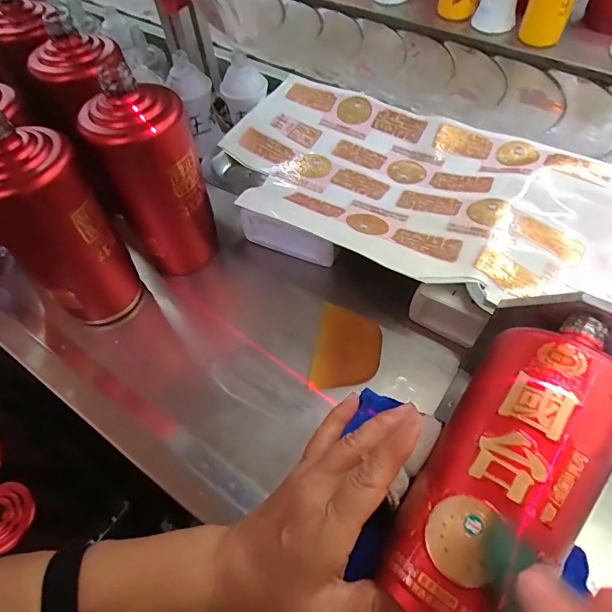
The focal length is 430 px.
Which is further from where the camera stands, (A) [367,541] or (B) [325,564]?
(A) [367,541]

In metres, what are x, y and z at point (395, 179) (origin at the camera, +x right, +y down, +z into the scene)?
(0.096, -0.135, 0.458)

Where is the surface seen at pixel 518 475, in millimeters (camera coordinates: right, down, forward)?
(106, 85, 214)

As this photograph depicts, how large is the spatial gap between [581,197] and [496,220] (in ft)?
0.294

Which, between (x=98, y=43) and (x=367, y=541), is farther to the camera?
(x=98, y=43)

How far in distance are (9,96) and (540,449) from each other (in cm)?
46.4

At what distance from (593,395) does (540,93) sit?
49.1 cm

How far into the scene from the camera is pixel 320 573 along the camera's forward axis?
22.4cm

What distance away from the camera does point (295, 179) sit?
46.1 cm

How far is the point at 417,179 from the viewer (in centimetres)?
45.3

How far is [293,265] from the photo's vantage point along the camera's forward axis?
1.546ft

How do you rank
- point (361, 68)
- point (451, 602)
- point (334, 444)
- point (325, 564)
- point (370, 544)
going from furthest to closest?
point (361, 68)
point (334, 444)
point (370, 544)
point (325, 564)
point (451, 602)

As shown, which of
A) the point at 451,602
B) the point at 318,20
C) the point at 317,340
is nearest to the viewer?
the point at 451,602

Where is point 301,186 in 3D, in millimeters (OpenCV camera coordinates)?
(-5, -127, 453)

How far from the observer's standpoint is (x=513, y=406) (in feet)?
0.752

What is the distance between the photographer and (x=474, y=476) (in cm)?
22.2

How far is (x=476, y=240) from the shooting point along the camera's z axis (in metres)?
0.386

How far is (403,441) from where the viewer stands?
0.774ft

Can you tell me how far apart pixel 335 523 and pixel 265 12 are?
29.86 inches

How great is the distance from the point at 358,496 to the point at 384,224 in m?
0.260

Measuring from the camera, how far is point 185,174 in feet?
1.191

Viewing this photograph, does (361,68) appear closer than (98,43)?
No

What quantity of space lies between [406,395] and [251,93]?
1.264 feet
